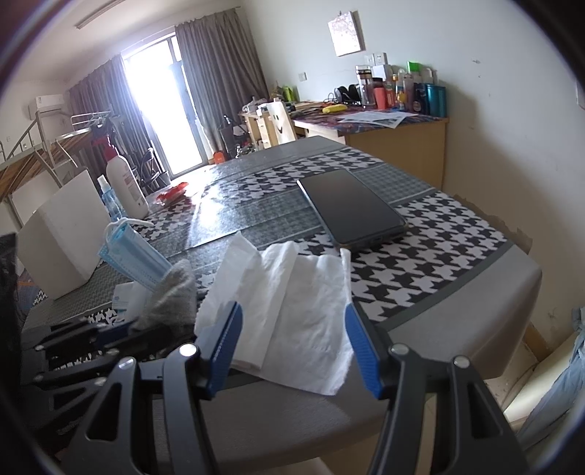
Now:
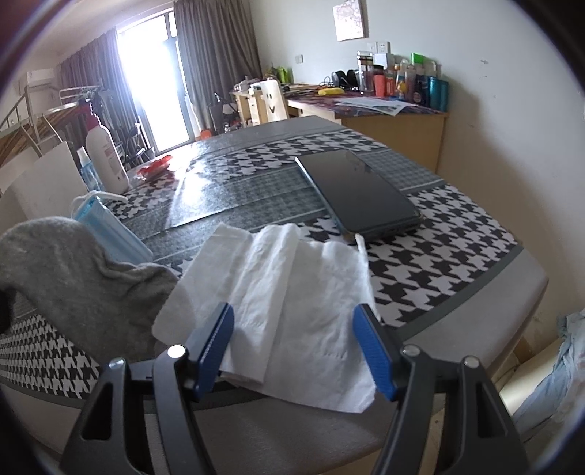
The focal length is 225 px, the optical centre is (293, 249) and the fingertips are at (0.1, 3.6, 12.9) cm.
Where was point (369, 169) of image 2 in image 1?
[362, 186]
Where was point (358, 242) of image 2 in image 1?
[342, 256]
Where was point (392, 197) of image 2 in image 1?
[380, 210]
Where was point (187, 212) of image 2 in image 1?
[204, 234]
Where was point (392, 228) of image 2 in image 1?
[377, 238]
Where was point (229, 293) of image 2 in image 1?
[239, 299]
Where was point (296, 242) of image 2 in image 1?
[294, 256]
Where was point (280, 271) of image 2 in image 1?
[279, 281]
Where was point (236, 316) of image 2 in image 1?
[244, 316]
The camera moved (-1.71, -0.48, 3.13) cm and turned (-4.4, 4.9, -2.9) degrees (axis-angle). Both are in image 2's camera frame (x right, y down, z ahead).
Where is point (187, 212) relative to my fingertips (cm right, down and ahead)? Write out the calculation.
Match in image 1: (204, 234)
Lens distortion: small
Corrected for the turn = (204, 234) rotated by (4.4, -4.9, 2.9) degrees = (181, 210)
Parallax in x = 181 − 187 = -6 px, too small to triangulate
Depth ≈ 23.1 cm
Right of the camera ≈ -12.0 cm
Down from the camera ≈ -4.1 cm
Offset = (right, down, depth) − fingertips = (-12.0, -4.1, 23.1) − (0.1, 3.6, 12.9) = (-12.1, -7.7, 10.2) cm
Between the fingers? no
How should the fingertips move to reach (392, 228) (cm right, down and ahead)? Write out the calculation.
Match in image 1: (377, 238)
Lens distortion: small
Corrected for the turn = (377, 238) rotated by (4.4, -4.9, 2.9) degrees = (357, 225)
Parallax in x = 357 − 392 = -35 px
Pixels from centre = 357 − 293 = 64 px
Depth = (focal length × move right − pixels from centre × move ahead) ÷ parallax = (225 × (-1.71) − 64 × 3.13) ÷ (-35) = (-384.75 − 200.32) ÷ (-35) = -585.07 ÷ (-35) = 16.7 cm
Right of the camera ≈ 7.9 cm
Down from the camera ≈ -1.6 cm
Offset = (right, down, depth) − fingertips = (7.9, -1.6, 16.7) − (0.1, 3.6, 12.9) = (7.8, -5.2, 3.8) cm
Between the fingers? no
